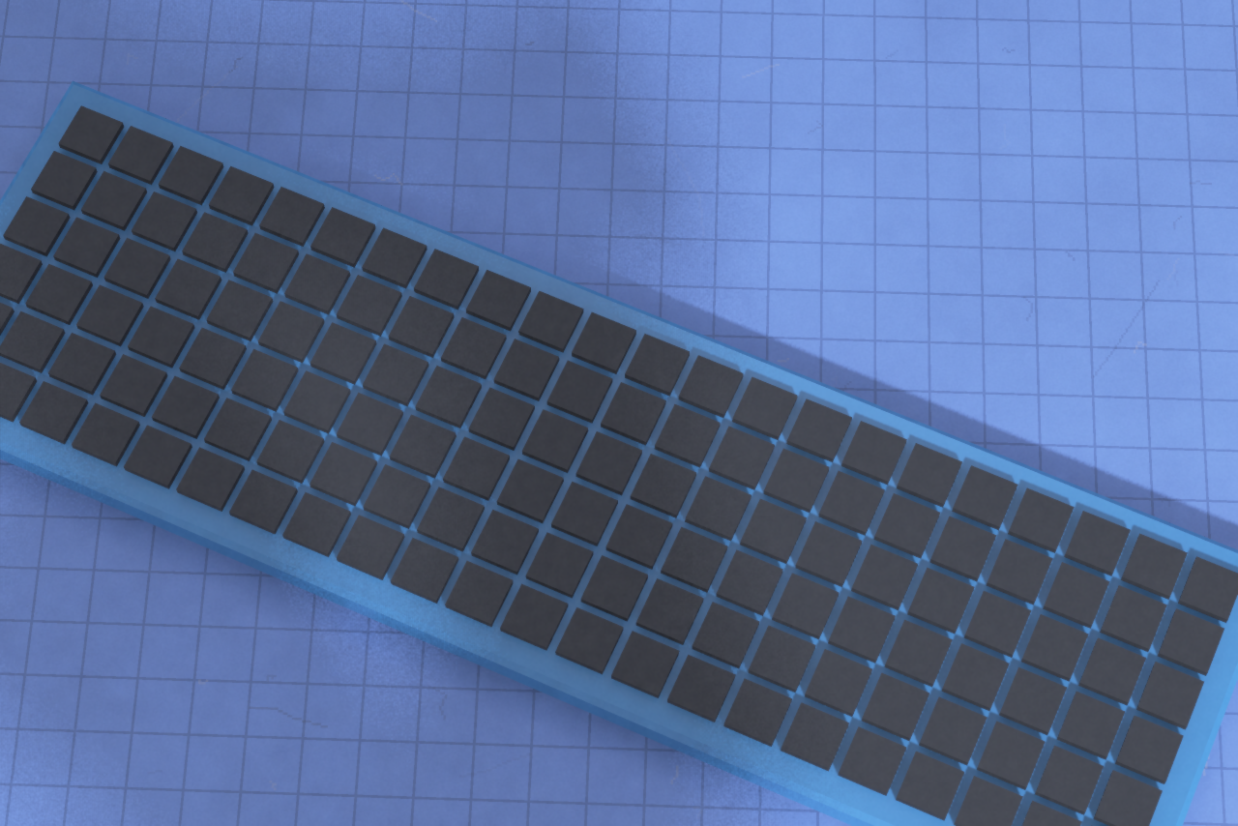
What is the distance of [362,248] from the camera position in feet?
3.020

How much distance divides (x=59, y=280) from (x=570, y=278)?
0.169m

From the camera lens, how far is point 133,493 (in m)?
0.889

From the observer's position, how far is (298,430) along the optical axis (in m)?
0.894

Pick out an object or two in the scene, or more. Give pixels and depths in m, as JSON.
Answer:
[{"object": "keyboard", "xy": [597, 494], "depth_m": 0.885}]

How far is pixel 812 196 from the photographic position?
3.105ft

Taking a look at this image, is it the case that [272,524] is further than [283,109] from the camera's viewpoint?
No

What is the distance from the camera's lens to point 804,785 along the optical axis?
2.788 ft

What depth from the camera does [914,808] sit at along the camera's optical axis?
2.778ft

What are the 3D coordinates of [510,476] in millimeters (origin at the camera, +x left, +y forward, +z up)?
(35, 888, -20)

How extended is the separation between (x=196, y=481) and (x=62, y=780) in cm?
10.2

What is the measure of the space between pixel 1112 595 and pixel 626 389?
0.551 ft

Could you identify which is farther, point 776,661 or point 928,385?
point 928,385

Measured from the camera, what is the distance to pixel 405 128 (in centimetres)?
95.8

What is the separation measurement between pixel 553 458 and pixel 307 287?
4.02 inches

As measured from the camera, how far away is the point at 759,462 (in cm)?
88.9

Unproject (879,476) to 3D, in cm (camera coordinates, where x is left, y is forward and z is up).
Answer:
(-8.3, 88.7, -2.0)

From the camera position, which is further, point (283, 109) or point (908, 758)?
point (283, 109)
